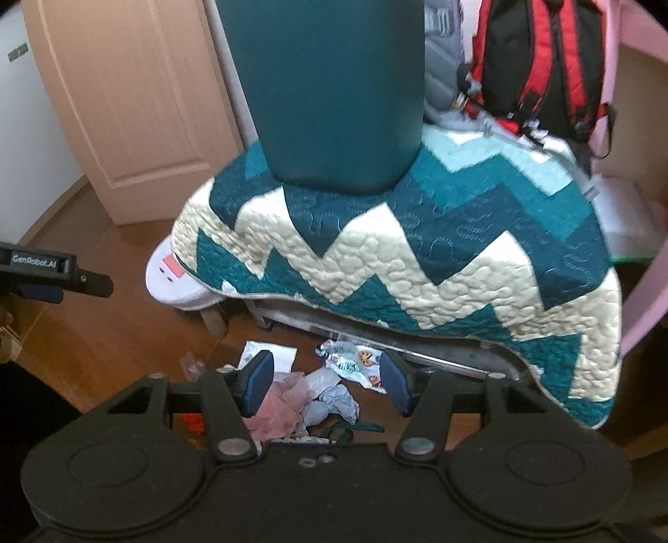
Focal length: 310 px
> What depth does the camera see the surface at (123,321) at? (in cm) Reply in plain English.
The depth is 82.4 cm.
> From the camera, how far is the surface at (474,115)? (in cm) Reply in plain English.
I'd estimate 47.6 cm.
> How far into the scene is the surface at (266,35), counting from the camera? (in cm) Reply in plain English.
23.9 cm from the camera.
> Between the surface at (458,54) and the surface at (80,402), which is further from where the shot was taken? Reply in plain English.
The surface at (80,402) is more distant.
